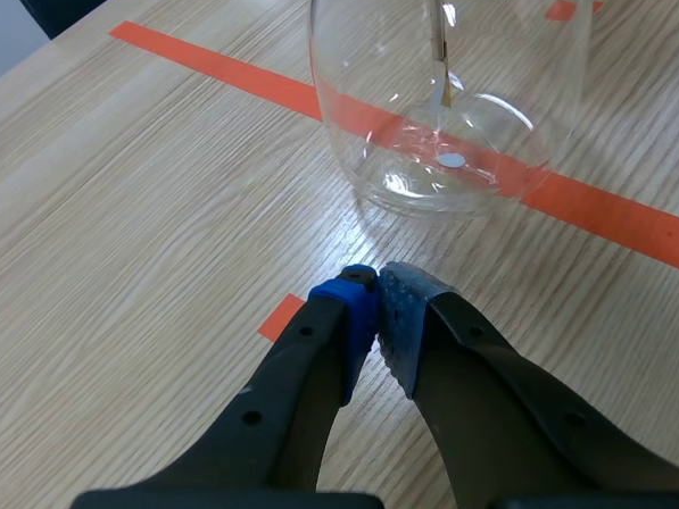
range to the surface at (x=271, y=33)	29.7 centimetres.
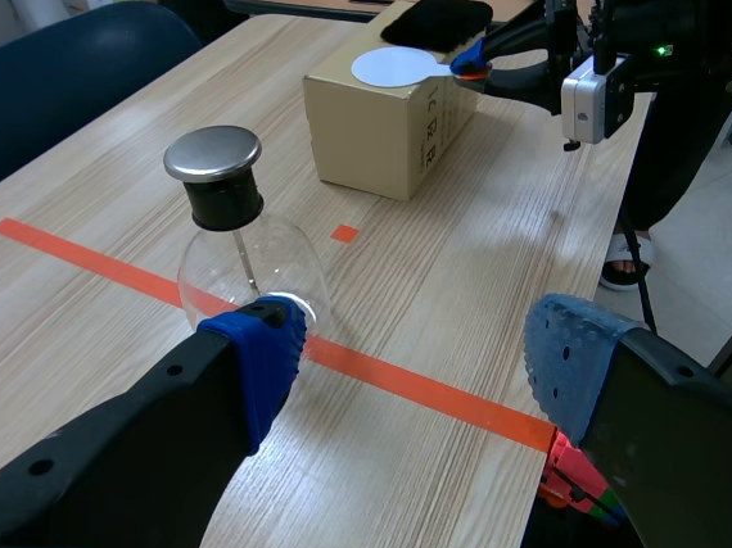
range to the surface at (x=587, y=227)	41.7 centimetres.
